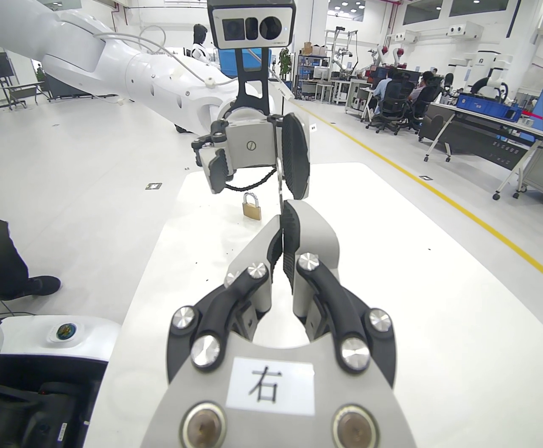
[request] Which of the two, the point at (x=347, y=197) or the point at (x=435, y=254), is further from the camera?
[reply] the point at (x=347, y=197)
[request] Along the viewing direction, how far away is the point at (x=403, y=382) (millimetres)?
[reply] 207 mm
[request] Which is the more faraway one, the point at (x=104, y=315) or the point at (x=137, y=308)?
[reply] the point at (x=104, y=315)
[request] So which is further, the point at (x=115, y=417) or the point at (x=408, y=113)?
[reply] the point at (x=408, y=113)
[request] If you measured straight from the point at (x=408, y=113) to the point at (x=104, y=315) with a ruler, what would you get (millimetres)?
[reply] 5669 mm
